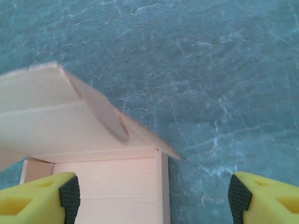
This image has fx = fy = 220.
How far does the TCP still need to travel forward to reach the level of the lid located at (31,118) in m?
About 0.053 meters.
Right or left: which way to slide the gripper toward the lid located at (31,118)?
Left.
